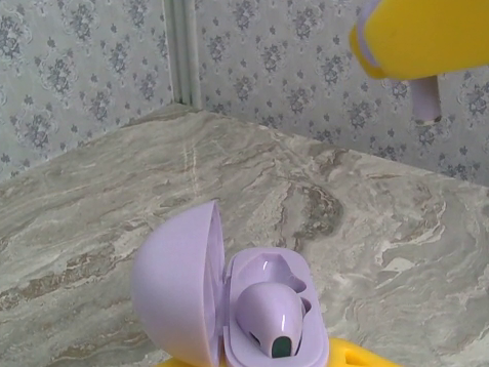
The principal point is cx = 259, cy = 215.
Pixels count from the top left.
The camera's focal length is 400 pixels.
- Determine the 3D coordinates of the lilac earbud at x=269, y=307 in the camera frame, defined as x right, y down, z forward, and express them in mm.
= (1, 18, 77)
